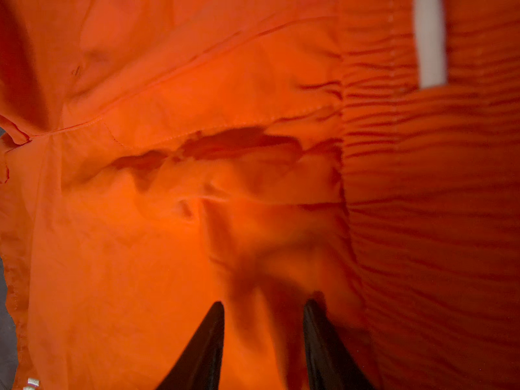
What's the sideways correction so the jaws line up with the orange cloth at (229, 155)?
left by 13mm

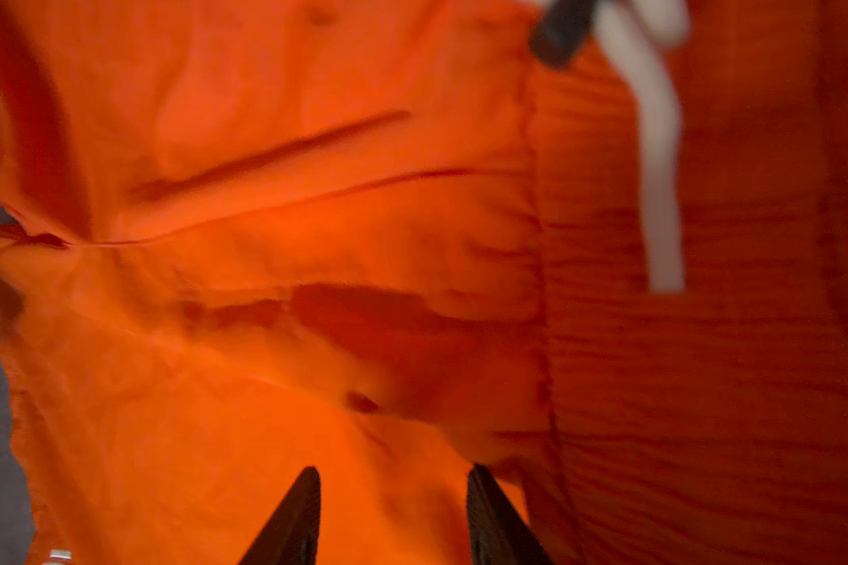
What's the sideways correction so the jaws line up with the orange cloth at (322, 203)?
left by 20mm

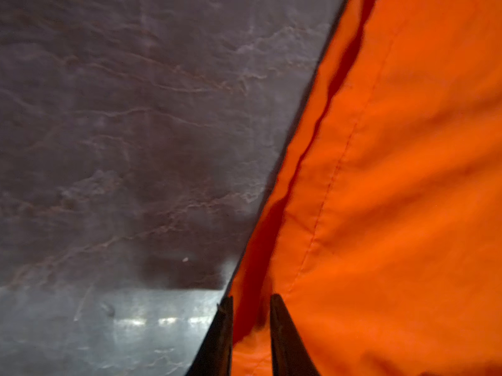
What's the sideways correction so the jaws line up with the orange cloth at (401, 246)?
right by 81mm

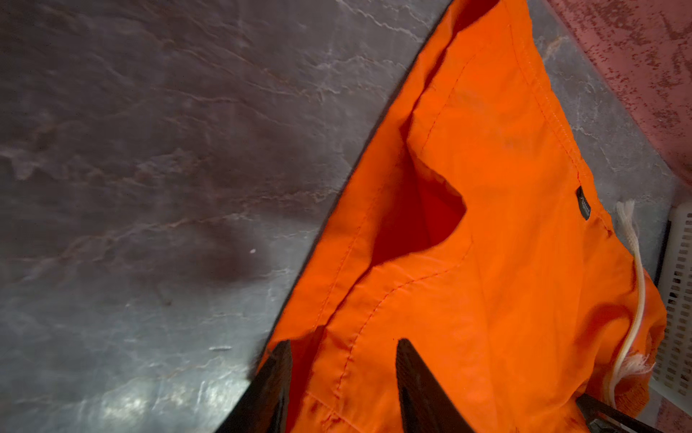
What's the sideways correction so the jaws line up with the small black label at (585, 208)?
right by 242mm

